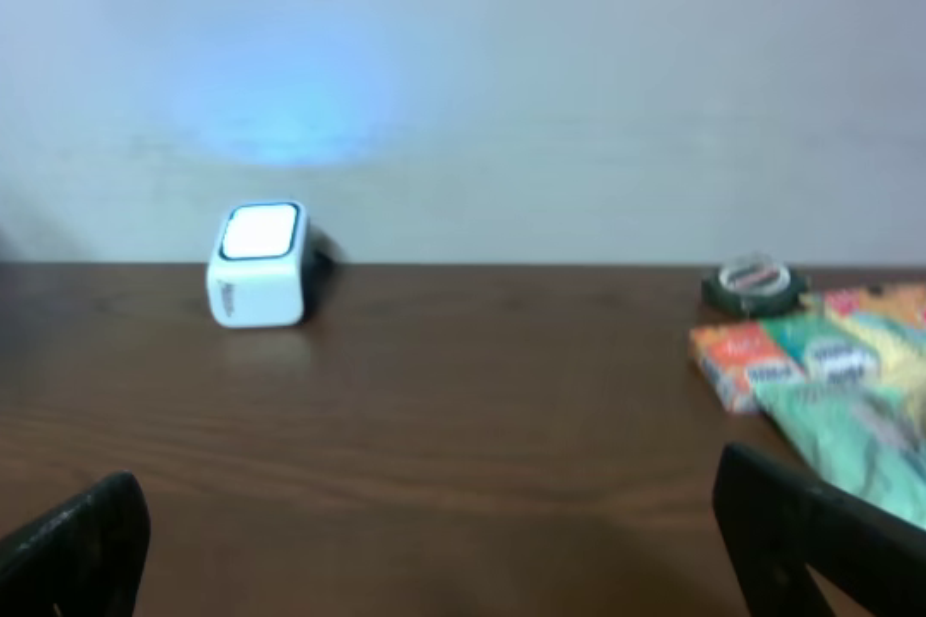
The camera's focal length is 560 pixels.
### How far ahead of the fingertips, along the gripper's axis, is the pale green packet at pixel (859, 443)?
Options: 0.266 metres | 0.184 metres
0.184 metres

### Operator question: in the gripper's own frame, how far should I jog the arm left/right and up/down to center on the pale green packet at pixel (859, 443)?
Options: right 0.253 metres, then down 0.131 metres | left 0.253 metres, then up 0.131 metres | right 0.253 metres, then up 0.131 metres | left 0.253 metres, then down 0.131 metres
right 0.253 metres, then down 0.131 metres

